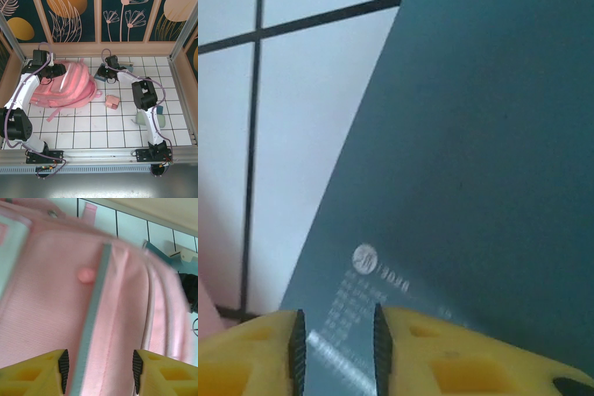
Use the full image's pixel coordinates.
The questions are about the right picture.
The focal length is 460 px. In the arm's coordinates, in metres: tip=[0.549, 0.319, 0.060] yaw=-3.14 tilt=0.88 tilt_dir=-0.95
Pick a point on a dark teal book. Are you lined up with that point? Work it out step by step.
Dark teal book: pixel (539, 112)
Going straight down, the gripper lands at: (394, 320)
Error right in the picture ~ 0.038 m
Error up in the picture ~ 0.045 m
Picture right, in the arm's axes = (cos(yaw), sin(yaw)) = (cos(-3.14), sin(-3.14)) = (-1.000, -0.002)
Picture up, in the arm's axes = (-sin(yaw), cos(yaw)) = (0.002, -1.000)
Move = error right * picture right + error up * picture up = 0.038 * (-1.000, -0.002) + 0.045 * (0.002, -1.000) = (-0.038, -0.045) m
New position = tip + move = (0.549, 0.319) + (-0.038, -0.045) = (0.511, 0.274) m
Length of the move = sqrt((-0.038)**2 + (-0.045)**2) = 0.059 m
Lined up (within 0.02 m)? 0.059 >= 0.02, so no
